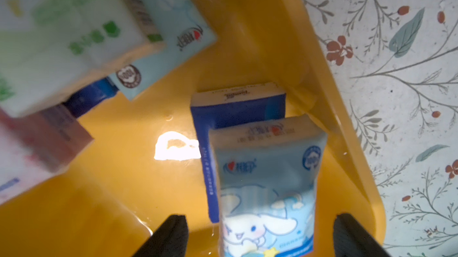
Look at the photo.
If the gripper's lateral error is its position minus the green packet located at (47, 21)'s, with rightward positive in the camera view, is that error negative or positive? positive
If every pixel's y were replaced by height minus y, which side would the green packet located at (47, 21) land on, left or right? left
With the photo rotated by two full turns, is the pale blue packet located at (268, 153) to the right or left of the pink packet located at (4, 153)? right
Where would you grab the pink packet located at (4, 153), its right or left side, to pull it out toward the nearest side edge of the image? left
If you crop this photo from the bottom edge upward, is the pale blue packet located at (268, 153) the last of the two to be cut away, compared with the green packet located at (47, 21)? no
If the photo is trimmed a little at a time from the bottom, which of the pink packet located at (4, 153) or the green packet located at (47, 21) gets cut off first? the pink packet
